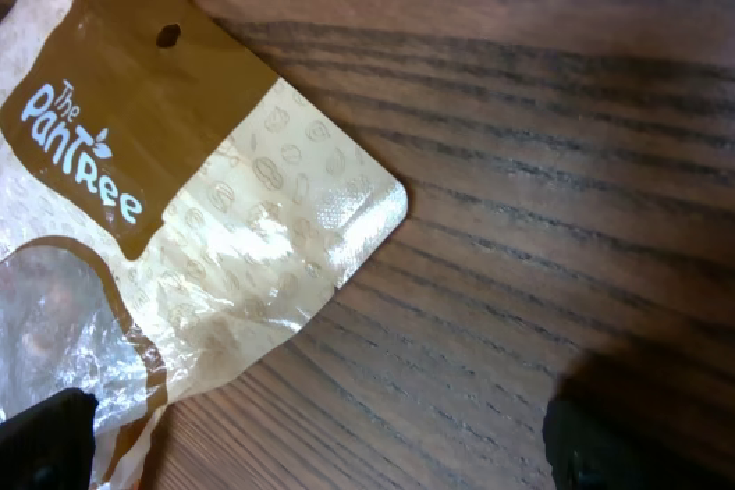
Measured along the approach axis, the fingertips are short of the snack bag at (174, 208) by 3.6 cm.
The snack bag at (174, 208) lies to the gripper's left.
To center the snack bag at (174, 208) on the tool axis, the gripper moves 3.9 cm left and 3.3 cm up.
